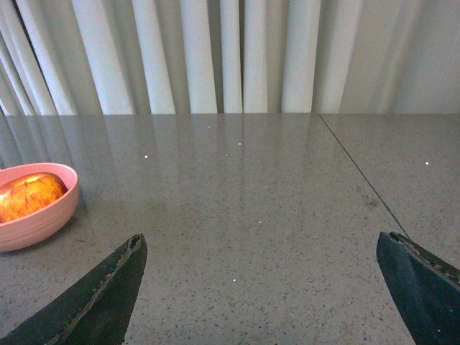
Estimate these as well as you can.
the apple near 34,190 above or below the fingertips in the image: Above
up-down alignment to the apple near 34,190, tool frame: 10cm down
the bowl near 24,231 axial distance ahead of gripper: 14cm
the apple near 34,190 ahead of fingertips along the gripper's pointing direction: 19cm
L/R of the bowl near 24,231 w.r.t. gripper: Left
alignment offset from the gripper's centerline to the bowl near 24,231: 21cm left, 12cm down
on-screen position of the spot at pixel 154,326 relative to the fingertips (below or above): Below
